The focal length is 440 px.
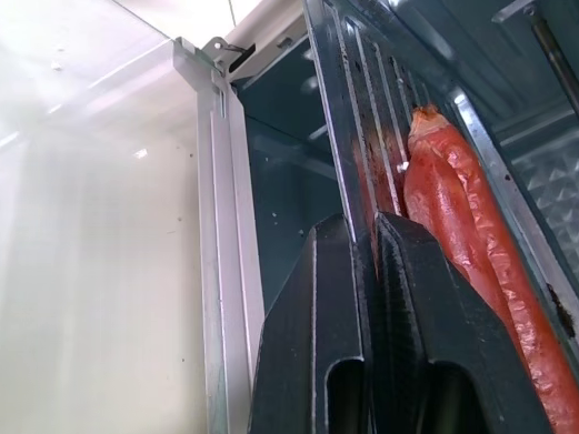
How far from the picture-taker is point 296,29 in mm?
188

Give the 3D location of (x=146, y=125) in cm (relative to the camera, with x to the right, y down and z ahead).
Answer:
(-7.4, -4.7, 22.5)

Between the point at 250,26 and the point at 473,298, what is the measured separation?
16.0cm

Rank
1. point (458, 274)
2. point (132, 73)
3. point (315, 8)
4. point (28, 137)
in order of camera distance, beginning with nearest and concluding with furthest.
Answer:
point (458, 274)
point (315, 8)
point (28, 137)
point (132, 73)

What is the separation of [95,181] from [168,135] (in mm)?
55

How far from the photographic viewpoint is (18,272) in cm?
15.2

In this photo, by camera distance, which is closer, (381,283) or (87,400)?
(381,283)

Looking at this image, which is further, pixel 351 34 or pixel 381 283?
pixel 351 34

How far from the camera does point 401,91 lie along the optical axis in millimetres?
175

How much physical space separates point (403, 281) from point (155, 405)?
0.133m

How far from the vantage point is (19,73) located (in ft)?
0.606

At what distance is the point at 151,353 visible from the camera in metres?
0.174

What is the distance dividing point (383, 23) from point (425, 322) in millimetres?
148

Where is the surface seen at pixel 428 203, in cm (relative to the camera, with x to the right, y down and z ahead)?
(3.6, -0.4, 11.4)

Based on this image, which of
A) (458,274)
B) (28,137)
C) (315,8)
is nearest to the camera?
(458,274)

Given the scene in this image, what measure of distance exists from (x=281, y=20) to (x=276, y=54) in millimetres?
16

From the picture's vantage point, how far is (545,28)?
193 mm

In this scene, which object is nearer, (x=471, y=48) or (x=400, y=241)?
(x=400, y=241)

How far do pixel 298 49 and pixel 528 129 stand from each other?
0.160 metres

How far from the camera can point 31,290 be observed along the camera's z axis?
0.502ft

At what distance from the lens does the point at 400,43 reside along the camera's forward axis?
0.613ft

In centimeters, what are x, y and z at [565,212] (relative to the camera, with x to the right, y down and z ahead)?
(15.3, -0.2, 23.9)

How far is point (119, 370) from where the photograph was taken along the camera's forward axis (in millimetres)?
163
